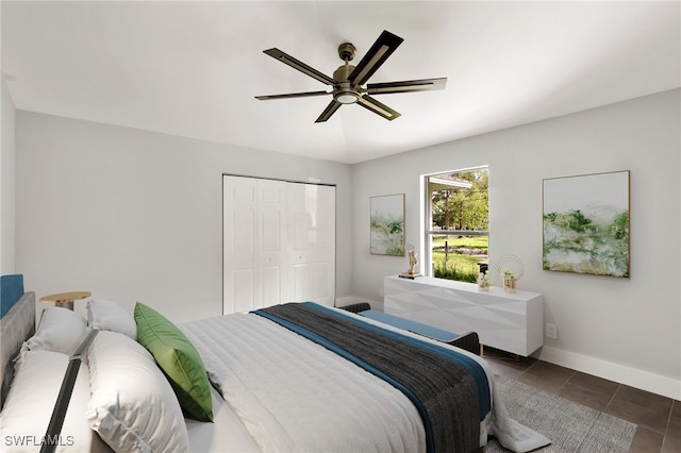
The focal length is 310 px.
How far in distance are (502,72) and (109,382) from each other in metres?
3.17

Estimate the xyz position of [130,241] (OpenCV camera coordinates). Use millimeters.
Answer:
(-2335, 171, 3391)

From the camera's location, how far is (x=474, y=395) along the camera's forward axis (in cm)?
159

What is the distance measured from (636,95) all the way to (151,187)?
16.1ft

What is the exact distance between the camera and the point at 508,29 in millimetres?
2117

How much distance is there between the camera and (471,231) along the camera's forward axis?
3996mm

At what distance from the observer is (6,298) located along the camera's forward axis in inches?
57.6

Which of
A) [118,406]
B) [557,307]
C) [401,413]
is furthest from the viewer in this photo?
[557,307]

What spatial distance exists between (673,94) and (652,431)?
8.60ft

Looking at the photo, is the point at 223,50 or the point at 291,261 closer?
the point at 223,50

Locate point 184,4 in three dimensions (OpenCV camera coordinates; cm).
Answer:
(-99, -141, 194)

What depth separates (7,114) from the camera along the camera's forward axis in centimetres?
255

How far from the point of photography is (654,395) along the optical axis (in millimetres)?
2551

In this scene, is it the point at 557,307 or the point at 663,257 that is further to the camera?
the point at 557,307

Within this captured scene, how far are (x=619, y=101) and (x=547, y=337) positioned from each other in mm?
2379

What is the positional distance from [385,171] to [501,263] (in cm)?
223

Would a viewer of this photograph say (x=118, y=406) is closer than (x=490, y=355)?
Yes

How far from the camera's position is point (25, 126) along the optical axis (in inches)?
115

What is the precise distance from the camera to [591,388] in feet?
8.71

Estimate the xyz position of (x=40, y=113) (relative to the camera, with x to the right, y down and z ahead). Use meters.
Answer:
(-2.92, -1.10, 2.97)

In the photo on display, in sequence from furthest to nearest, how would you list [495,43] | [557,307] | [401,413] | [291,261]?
[291,261] > [557,307] > [495,43] > [401,413]

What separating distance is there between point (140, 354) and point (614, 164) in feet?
12.7

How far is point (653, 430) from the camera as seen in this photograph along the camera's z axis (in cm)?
210
